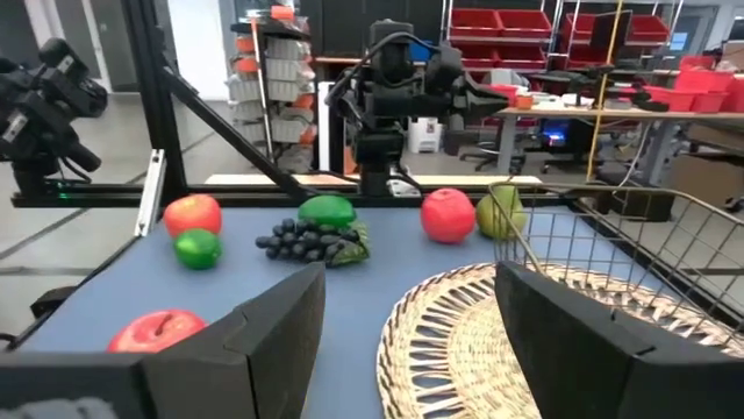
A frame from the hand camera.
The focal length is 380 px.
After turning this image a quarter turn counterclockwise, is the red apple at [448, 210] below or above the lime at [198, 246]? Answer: above
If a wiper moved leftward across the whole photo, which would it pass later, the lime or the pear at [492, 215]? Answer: the lime
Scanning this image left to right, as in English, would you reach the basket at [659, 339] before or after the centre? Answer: after
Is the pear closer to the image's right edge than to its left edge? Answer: yes
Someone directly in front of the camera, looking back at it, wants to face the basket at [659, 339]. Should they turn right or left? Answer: left
